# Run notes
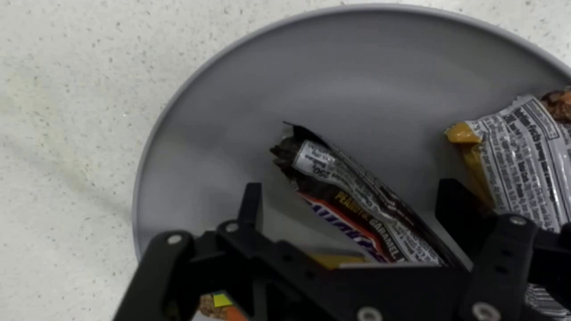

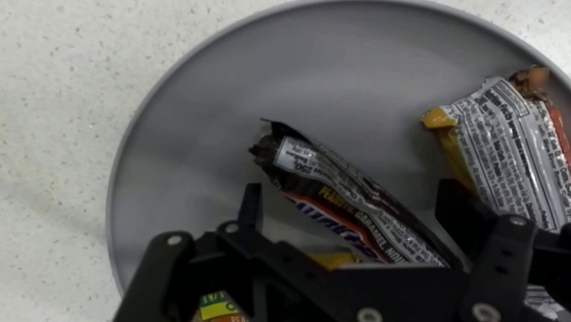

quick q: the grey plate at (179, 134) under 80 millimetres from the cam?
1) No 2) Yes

1

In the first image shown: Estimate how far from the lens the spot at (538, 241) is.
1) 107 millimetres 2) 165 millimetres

1

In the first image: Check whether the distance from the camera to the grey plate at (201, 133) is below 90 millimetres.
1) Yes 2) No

2

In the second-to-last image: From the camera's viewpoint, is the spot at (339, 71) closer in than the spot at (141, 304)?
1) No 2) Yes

1

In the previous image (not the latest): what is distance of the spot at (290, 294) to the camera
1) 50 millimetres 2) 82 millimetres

2

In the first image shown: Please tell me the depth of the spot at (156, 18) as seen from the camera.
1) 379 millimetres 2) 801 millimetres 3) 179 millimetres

3

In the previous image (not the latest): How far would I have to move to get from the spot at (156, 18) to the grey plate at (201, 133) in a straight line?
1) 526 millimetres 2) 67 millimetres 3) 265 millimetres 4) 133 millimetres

2

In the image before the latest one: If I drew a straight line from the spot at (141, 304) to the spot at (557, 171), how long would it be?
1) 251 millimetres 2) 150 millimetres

2

